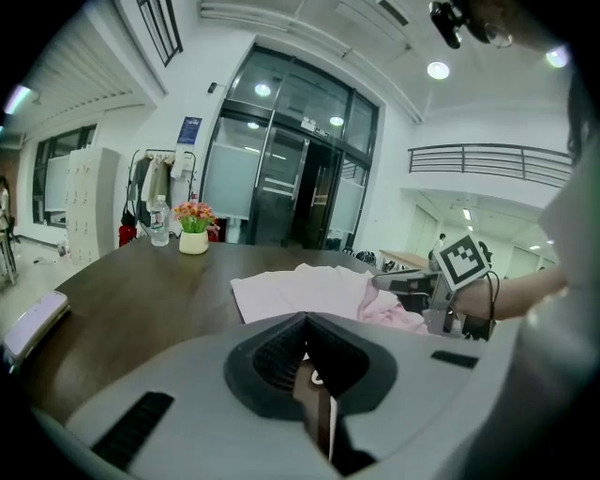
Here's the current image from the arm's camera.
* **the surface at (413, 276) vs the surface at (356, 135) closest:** the surface at (413, 276)
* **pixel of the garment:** (301, 290)
